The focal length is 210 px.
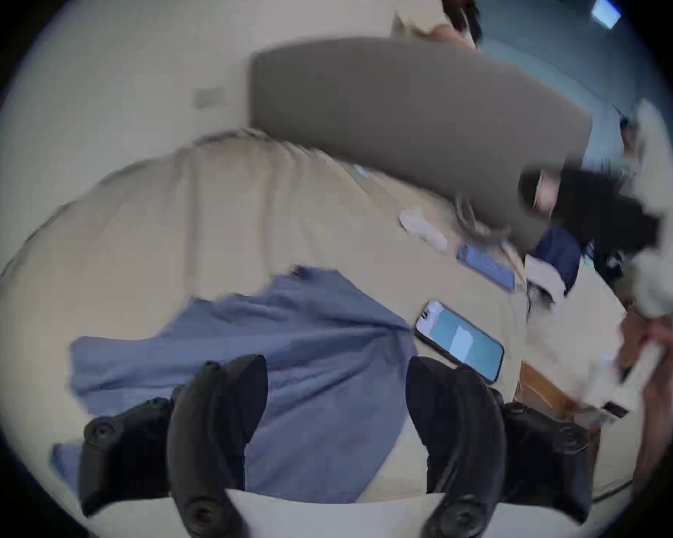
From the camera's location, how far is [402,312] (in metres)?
0.312

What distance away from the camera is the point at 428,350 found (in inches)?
10.65

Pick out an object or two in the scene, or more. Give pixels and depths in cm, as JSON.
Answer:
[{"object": "blue short-sleeved shirt", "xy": [289, 349], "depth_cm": 23.1}]

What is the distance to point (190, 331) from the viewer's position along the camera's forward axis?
8.77 inches

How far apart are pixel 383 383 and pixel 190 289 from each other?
0.299m

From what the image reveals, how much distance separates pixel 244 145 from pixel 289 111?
0.260m

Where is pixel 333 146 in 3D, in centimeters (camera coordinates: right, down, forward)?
(-1.2, -48.7, 74.7)

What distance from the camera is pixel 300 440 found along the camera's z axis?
0.553 feet

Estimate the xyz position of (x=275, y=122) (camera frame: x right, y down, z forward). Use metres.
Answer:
(-0.305, -0.733, 0.865)

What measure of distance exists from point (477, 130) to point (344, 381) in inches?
25.59

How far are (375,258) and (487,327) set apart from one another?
0.245 m

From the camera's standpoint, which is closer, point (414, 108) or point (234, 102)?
point (414, 108)

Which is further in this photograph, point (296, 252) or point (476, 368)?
point (296, 252)

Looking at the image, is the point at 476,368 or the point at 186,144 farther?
the point at 186,144

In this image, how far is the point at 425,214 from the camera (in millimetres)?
540

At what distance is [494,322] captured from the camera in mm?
310

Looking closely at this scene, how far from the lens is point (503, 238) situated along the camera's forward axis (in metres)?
0.437

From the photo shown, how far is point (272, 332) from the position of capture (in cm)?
24.4
